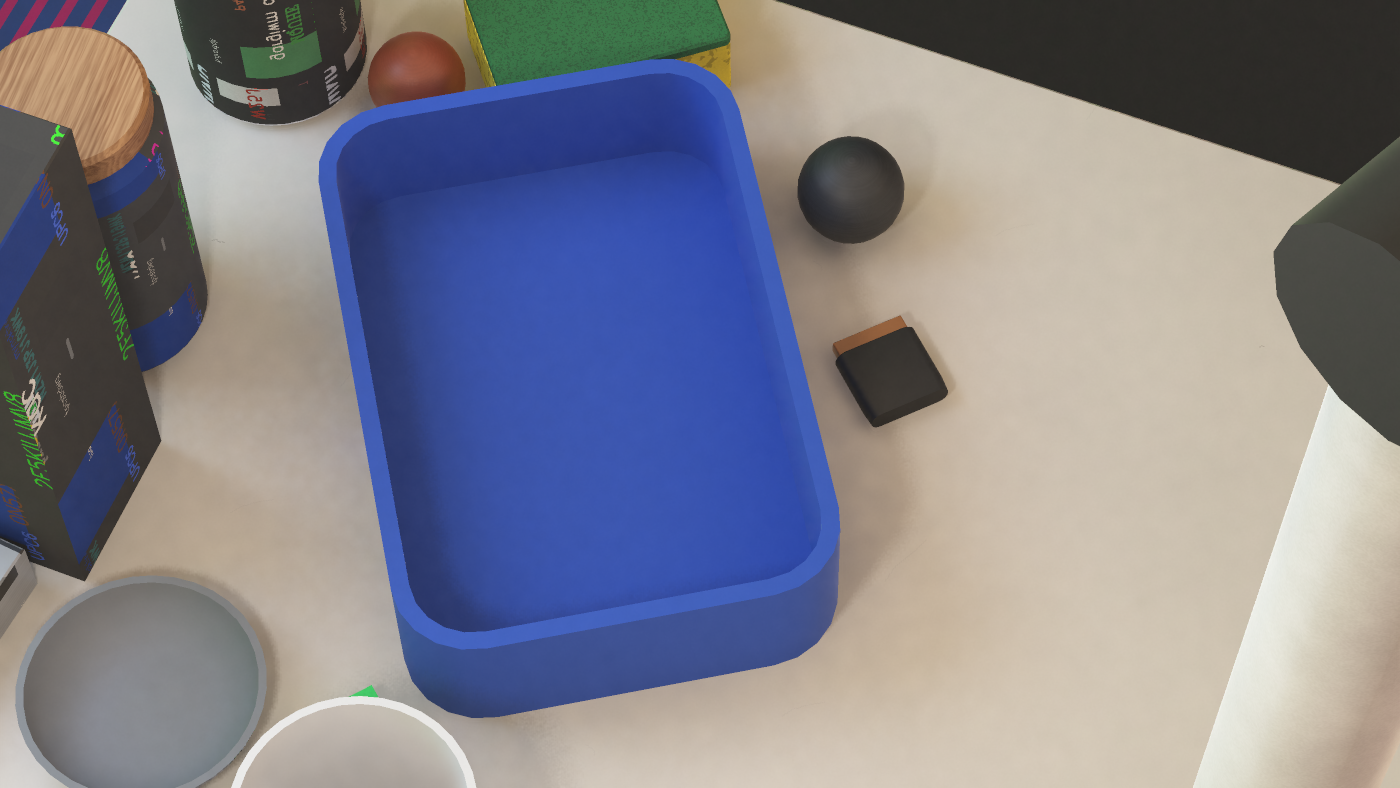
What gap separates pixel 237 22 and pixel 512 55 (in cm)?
11.3

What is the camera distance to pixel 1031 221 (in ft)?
4.856

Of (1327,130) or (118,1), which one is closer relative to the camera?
(1327,130)

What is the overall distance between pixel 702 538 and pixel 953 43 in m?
0.630

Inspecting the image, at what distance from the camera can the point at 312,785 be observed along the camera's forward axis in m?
1.314

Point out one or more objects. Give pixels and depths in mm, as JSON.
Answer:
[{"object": "ball", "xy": [850, 189], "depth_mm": 1442}, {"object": "bin", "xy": [578, 389], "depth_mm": 1440}]

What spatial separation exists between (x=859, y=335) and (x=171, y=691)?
302mm

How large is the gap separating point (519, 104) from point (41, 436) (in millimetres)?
250

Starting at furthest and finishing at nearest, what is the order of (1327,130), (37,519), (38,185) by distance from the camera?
(1327,130) → (37,519) → (38,185)

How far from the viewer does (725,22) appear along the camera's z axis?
1486mm

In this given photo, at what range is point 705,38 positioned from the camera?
4.860 feet

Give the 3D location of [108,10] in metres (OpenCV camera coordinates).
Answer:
(-0.385, -0.250, 2.388)

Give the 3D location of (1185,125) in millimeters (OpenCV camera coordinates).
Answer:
(258, -143, 1949)

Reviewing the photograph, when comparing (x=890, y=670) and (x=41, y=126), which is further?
(x=890, y=670)

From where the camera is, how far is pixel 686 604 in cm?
133.0

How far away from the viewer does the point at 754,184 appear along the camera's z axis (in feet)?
4.664

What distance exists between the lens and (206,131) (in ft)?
4.949

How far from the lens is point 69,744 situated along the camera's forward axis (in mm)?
1362
